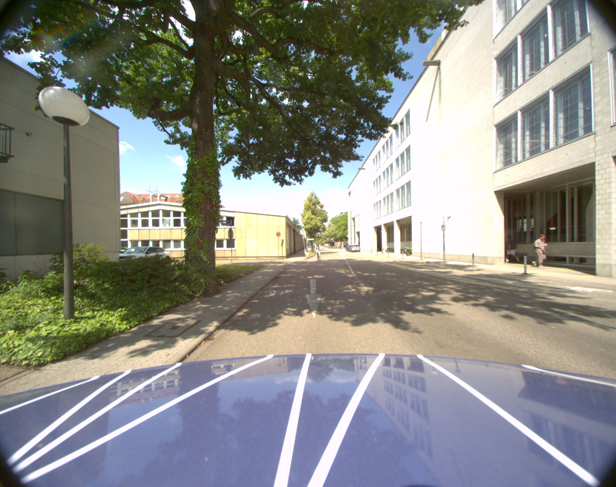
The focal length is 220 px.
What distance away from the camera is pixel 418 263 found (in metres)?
16.9

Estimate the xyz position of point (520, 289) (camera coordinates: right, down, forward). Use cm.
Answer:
(685, 142, 702)

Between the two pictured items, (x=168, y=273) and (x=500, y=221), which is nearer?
(x=168, y=273)

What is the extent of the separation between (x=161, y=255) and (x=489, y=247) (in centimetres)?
2226

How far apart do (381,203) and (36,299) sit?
126 ft

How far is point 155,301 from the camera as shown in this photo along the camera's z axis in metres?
4.96

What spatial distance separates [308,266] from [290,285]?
8.04 m

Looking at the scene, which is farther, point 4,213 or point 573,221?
point 573,221

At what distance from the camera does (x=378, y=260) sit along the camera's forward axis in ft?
65.7

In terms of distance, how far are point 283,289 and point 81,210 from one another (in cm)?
1004

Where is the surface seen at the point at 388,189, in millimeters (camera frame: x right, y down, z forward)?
(11954, -8400, 32482)

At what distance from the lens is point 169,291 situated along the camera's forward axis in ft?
17.6

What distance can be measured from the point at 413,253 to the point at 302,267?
1527cm

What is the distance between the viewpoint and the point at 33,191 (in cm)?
810

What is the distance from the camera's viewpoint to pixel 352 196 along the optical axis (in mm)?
61742

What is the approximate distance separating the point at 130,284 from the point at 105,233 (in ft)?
28.2

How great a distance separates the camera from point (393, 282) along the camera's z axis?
8.67 m

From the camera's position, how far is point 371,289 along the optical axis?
7398 mm

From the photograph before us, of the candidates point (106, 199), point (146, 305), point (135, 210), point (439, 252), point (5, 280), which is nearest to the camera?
point (146, 305)

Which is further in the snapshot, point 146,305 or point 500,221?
point 500,221

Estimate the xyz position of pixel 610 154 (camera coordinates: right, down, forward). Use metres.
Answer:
(11.67, -3.51, 8.37)

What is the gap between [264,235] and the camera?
24328 millimetres

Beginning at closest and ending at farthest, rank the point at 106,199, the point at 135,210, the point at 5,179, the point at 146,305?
the point at 146,305, the point at 5,179, the point at 106,199, the point at 135,210
